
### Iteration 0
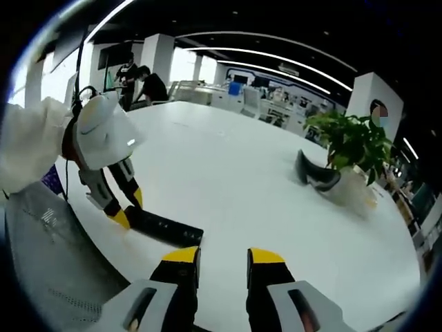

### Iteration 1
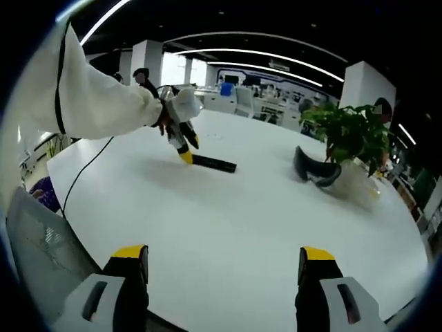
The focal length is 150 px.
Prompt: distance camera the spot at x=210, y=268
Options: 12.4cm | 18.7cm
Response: 18.7cm

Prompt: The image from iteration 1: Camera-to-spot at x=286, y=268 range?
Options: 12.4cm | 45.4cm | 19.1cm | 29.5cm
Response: 19.1cm

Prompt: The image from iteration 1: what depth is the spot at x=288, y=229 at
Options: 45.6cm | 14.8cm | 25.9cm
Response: 25.9cm

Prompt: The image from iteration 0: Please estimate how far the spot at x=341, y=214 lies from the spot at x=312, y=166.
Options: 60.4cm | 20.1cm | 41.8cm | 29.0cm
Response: 20.1cm

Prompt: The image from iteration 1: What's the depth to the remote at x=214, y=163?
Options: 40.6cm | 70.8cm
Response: 40.6cm

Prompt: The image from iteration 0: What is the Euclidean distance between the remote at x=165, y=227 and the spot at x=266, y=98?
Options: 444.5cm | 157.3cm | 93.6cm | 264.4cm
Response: 444.5cm

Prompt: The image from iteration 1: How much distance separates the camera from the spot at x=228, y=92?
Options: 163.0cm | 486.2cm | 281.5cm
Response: 281.5cm

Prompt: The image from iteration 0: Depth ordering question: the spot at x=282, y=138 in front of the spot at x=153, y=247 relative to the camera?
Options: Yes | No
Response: No

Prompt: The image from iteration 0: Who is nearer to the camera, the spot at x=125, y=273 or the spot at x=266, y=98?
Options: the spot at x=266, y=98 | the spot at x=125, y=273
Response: the spot at x=125, y=273

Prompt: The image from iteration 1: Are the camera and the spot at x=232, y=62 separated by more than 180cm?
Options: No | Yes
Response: Yes

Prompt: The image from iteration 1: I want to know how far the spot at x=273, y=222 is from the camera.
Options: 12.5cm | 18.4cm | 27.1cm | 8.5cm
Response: 27.1cm

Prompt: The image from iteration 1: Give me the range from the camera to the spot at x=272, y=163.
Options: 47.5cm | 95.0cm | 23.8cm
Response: 47.5cm

